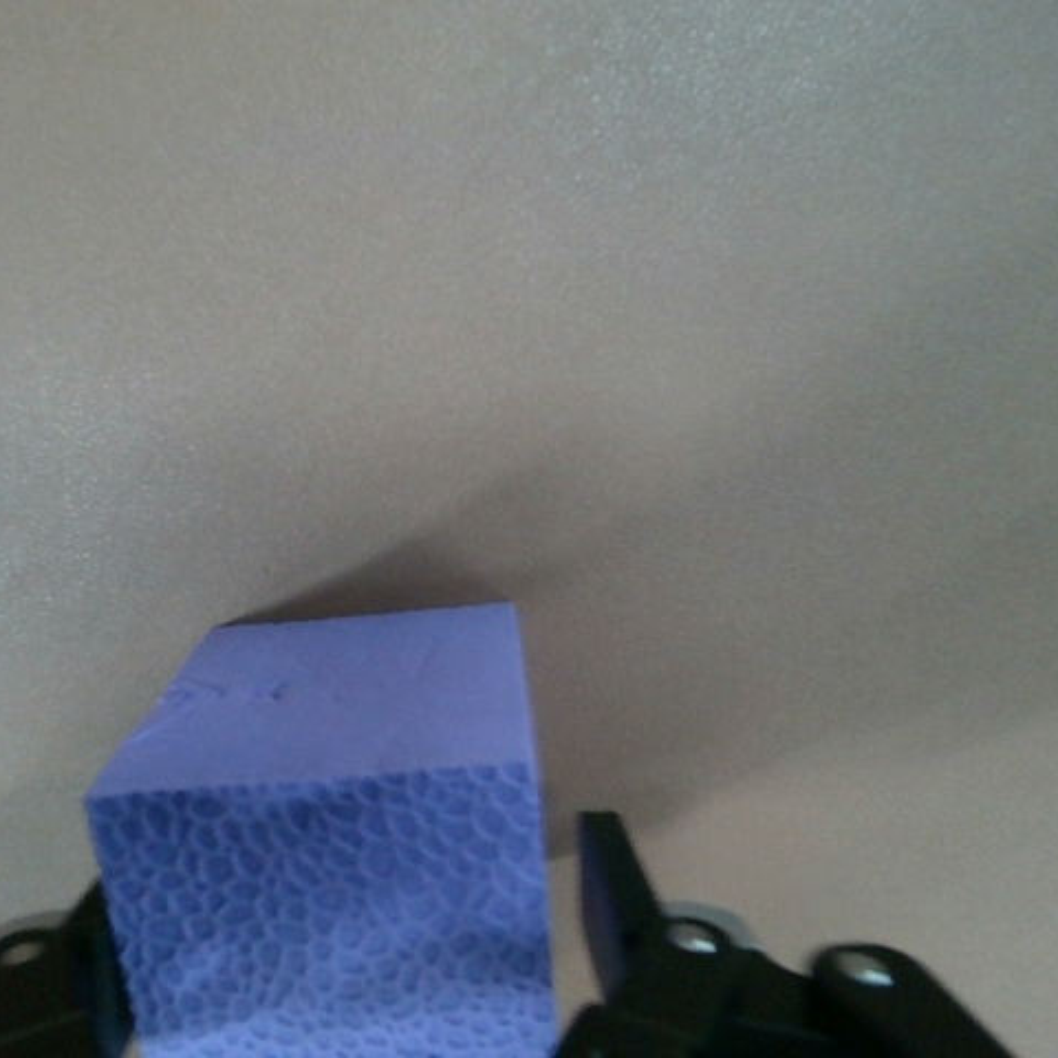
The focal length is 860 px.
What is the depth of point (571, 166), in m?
0.14
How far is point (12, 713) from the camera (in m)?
0.17
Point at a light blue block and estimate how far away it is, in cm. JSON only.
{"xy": [316, 821], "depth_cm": 10.8}
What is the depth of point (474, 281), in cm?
14.8
